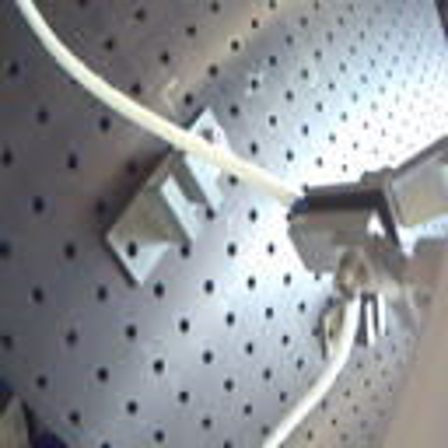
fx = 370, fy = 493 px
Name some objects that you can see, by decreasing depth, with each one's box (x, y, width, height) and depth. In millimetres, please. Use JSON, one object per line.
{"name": "gray metal bracket", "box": [318, 294, 67, 63], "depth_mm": 302}
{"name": "gray metal bracket", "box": [105, 108, 126, 176], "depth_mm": 192}

